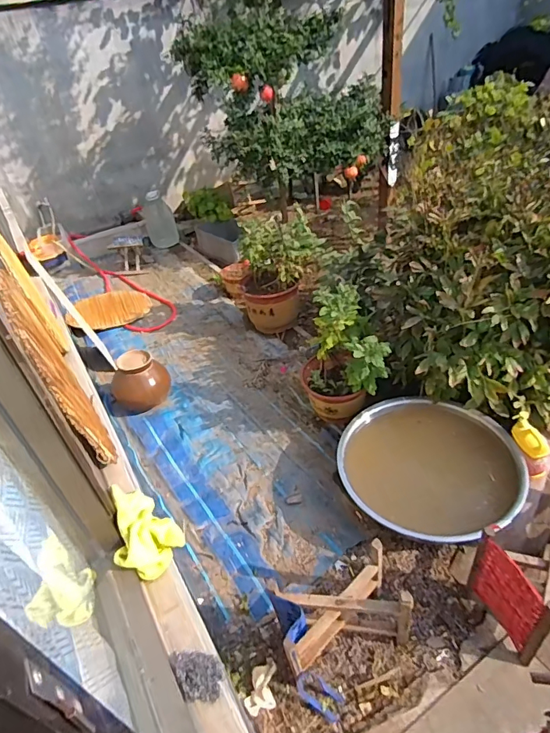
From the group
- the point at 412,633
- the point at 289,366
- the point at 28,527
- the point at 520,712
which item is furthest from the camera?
the point at 289,366

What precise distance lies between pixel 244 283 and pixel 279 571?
73.40 inches

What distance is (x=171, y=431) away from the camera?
7.201ft

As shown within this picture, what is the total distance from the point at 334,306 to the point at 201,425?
2.921 feet

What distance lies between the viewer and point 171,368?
8.746ft

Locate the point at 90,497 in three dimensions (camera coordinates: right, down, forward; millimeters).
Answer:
(-345, 245, 833)

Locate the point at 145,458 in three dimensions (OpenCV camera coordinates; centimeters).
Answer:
(-60.5, 42.8, 207.9)

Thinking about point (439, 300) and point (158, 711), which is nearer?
point (158, 711)

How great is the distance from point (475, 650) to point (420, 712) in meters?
0.248

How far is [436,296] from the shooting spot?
5.778 ft

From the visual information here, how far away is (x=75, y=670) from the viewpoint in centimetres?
50.9

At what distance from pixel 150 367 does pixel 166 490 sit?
0.673 metres

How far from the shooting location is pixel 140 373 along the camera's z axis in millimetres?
2255

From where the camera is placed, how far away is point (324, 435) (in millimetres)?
2079

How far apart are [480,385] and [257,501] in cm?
98.4

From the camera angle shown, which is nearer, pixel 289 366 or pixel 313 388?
pixel 313 388

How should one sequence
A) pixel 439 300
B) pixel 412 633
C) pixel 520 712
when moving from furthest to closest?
pixel 439 300
pixel 412 633
pixel 520 712

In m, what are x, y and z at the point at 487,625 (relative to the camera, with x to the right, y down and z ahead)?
(0.660, 0.803, 1.381)

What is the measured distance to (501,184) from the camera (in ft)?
6.576

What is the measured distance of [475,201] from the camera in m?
2.019

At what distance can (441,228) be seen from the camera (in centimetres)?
185.5

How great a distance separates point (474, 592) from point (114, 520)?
1.185 m

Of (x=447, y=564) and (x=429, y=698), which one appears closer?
(x=429, y=698)
